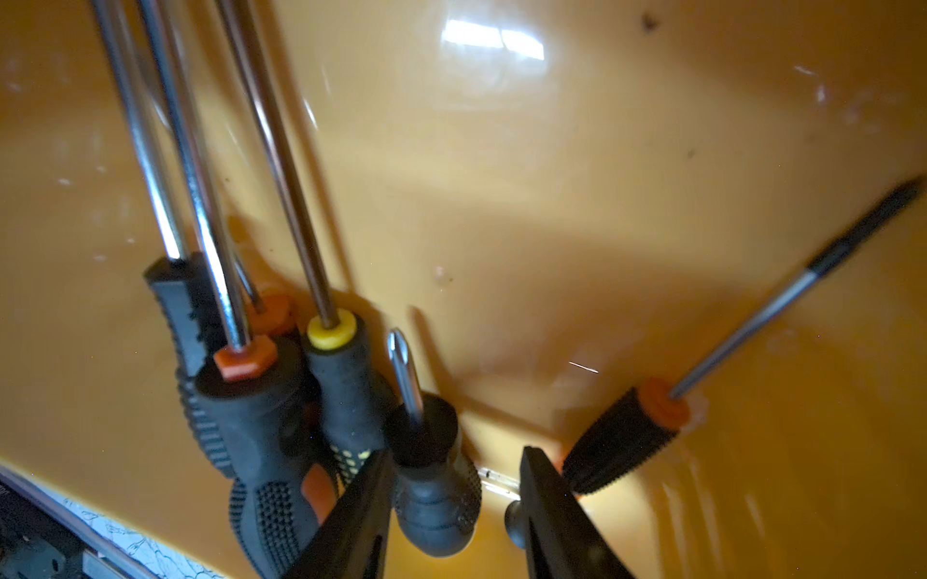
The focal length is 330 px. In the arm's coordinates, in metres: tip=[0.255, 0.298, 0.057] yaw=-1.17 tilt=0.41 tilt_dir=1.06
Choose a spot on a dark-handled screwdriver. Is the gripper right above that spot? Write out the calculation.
Dark-handled screwdriver: pixel (436, 495)
Where the gripper would land: (465, 449)
Error right in the picture ≈ -0.008 m
Error up in the picture ≈ -0.015 m
Picture right, in the arm's axes = (cos(yaw), sin(yaw)) = (cos(-1.17), sin(-1.17)) = (0.390, -0.921)
Picture up, in the arm's axes = (-sin(yaw), cos(yaw)) = (0.921, 0.390)
Move = error right · picture right + error up · picture up = -0.008 · (0.390, -0.921) + (-0.015) · (0.921, 0.390) = (-0.017, 0.002) m
Goal = tip + move = (0.255, 0.298) + (-0.017, 0.002) = (0.238, 0.300) m
Distance to move = √((-0.017)² + 0.002²) = 0.017 m
Lined up (within 0.02 m)? 0.017 < 0.02, so yes
